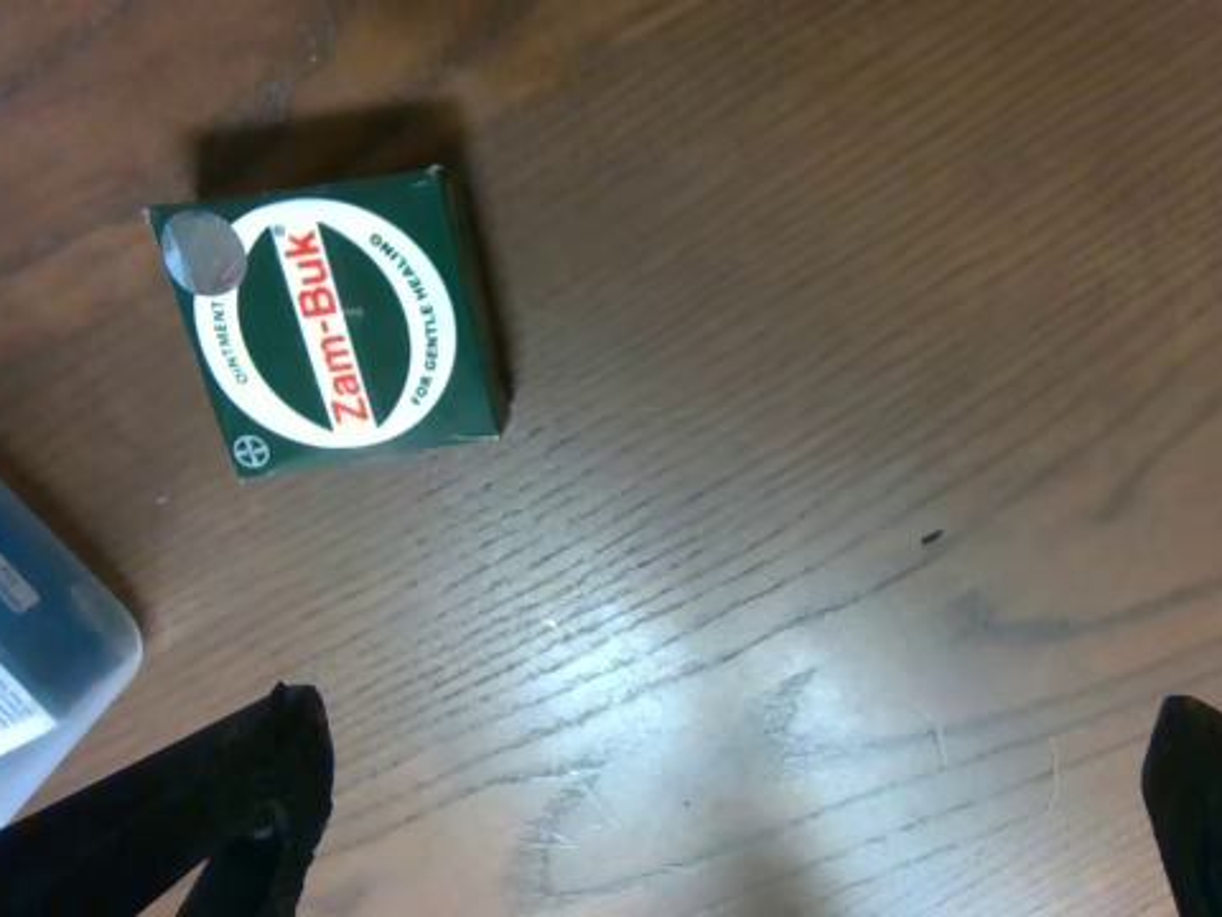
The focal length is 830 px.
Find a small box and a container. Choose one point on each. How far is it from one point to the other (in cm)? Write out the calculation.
Small box: pixel (327, 276), depth ≈ 17.6 cm
Container: pixel (34, 632), depth ≈ 20.1 cm
Difference across the image ≈ 11.8 cm
Depth difference = 20.1 − 17.6 = 2.5 cm
Straight-line distance = √(difference across the image² + depth difference²) = √(11.8² + 2.5²) = 12.1 cm
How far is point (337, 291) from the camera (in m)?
0.177
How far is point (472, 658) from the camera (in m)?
0.243
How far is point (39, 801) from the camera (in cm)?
24.2
